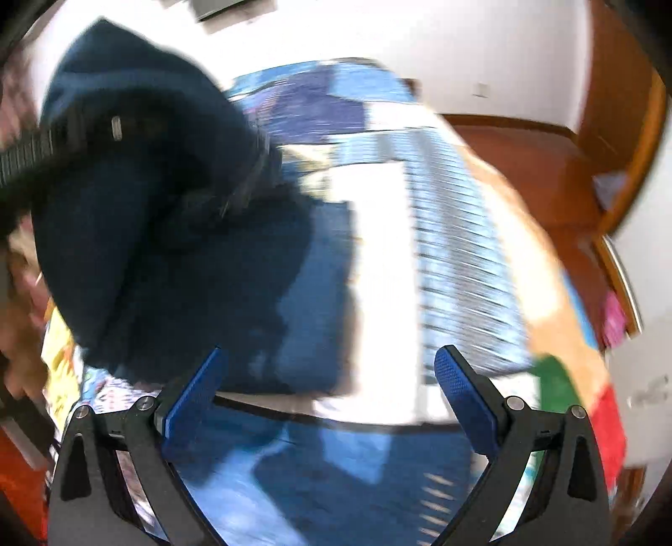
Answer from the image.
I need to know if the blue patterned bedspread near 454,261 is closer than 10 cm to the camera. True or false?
False.
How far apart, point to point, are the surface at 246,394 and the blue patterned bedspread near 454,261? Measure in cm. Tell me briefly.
Around 18.6 cm, point to point.
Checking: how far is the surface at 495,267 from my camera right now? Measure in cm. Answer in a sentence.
The depth is 17.7 cm.
